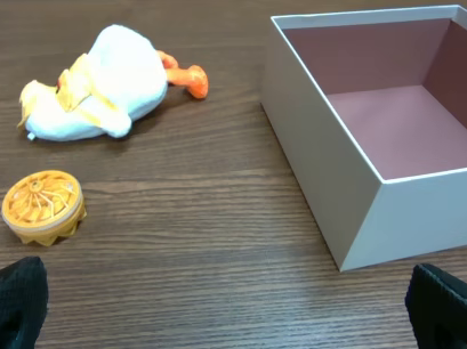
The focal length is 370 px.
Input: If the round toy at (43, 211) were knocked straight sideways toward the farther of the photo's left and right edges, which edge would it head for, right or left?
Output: right
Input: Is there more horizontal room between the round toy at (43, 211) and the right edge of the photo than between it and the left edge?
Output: yes
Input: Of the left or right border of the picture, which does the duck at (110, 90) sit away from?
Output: right
